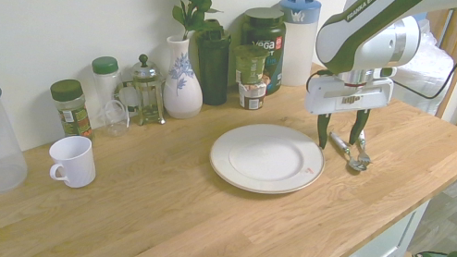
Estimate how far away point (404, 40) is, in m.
0.62
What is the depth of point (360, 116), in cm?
84.1
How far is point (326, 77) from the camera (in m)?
0.77
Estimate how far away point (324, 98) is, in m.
0.78
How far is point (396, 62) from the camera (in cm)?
64.3
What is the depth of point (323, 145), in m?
0.86
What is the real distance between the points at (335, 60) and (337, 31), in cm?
4.7
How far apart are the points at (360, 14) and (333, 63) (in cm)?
9.5
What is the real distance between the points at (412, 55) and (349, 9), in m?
0.16
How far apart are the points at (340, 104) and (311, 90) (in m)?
0.08
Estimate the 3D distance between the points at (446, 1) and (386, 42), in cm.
15.1
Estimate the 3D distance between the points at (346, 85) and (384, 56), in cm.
14.7
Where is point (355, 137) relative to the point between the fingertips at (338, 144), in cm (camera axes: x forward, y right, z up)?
-1.0, 3.9, 1.7
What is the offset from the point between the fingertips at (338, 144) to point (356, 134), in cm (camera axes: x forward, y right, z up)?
-1.6, 3.9, 2.4
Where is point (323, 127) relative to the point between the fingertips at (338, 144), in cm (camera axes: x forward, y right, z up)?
-5.0, -5.1, 3.9
